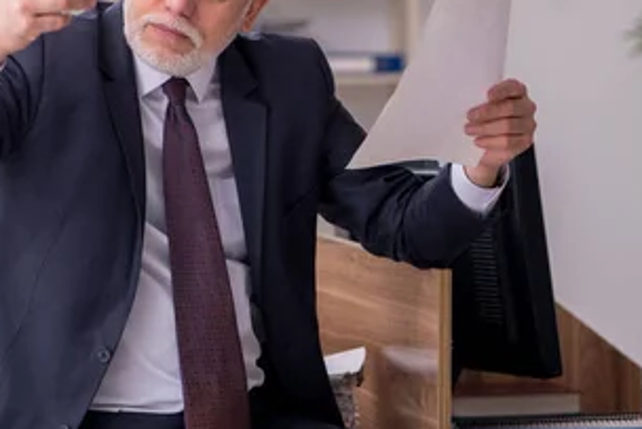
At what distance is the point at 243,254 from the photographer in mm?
2716

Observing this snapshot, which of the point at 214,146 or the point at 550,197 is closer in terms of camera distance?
the point at 214,146

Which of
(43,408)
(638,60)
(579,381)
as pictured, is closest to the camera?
(43,408)

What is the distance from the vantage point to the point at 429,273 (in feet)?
8.95

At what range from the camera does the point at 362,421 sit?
303 centimetres

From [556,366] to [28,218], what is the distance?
83 cm

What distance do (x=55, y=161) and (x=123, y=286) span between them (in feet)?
0.62

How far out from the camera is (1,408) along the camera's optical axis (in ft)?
8.23

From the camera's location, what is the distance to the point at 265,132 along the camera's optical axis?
271 centimetres

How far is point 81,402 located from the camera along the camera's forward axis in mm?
2493

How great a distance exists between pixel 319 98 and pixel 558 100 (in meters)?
5.16

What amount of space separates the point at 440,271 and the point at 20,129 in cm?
61

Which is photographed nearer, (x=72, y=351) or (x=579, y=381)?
(x=72, y=351)

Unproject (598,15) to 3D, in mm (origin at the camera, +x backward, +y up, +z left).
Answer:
(-7874, 811, -1135)

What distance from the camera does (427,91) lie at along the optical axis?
2.51 meters

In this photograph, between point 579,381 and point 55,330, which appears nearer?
point 55,330

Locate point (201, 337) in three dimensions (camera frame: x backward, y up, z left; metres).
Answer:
(-2.58, -0.16, 0.16)

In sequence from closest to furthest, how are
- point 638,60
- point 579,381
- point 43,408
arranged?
point 43,408, point 579,381, point 638,60

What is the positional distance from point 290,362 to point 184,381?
21 centimetres

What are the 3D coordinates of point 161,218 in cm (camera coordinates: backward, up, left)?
(-264, -1, 22)

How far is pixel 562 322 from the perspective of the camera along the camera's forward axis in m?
3.29

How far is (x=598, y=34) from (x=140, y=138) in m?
5.49

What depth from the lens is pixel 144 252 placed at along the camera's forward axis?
2.62m
